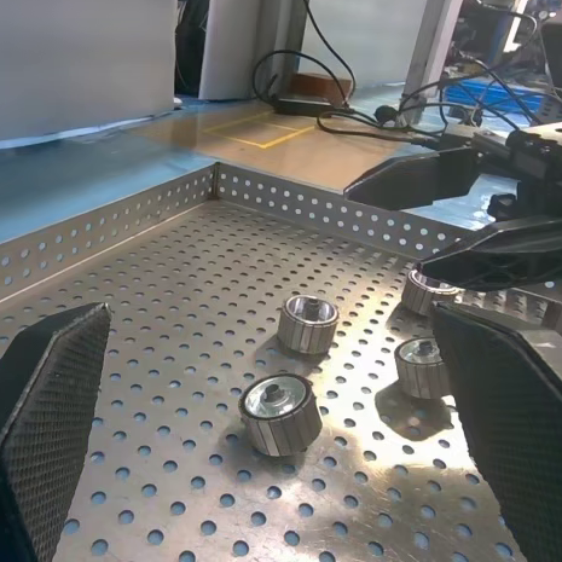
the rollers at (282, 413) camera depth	8 inches
